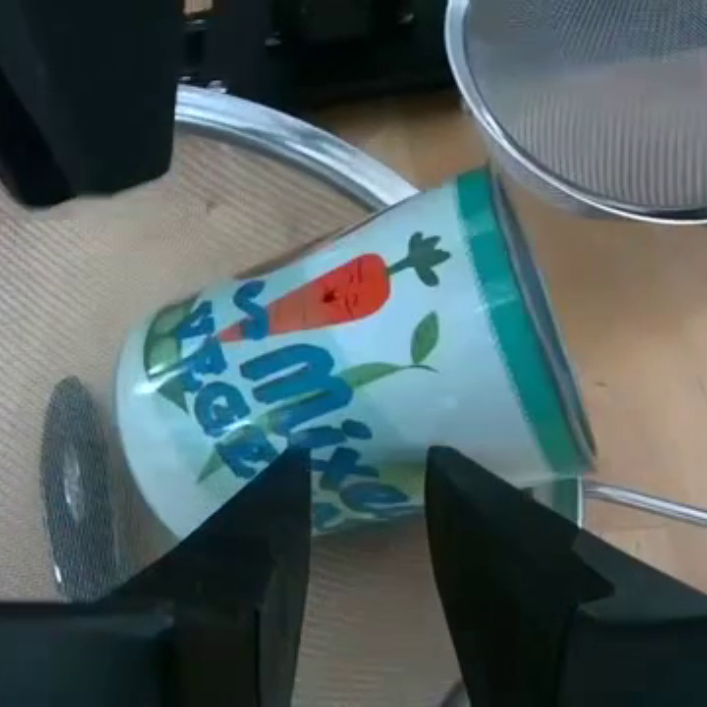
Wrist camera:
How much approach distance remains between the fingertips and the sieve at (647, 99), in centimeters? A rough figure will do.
12 cm
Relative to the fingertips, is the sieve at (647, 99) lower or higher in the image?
higher
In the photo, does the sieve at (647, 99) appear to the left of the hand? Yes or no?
no
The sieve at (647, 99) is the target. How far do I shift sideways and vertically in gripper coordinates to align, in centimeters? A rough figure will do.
10 cm to the right, then 6 cm up
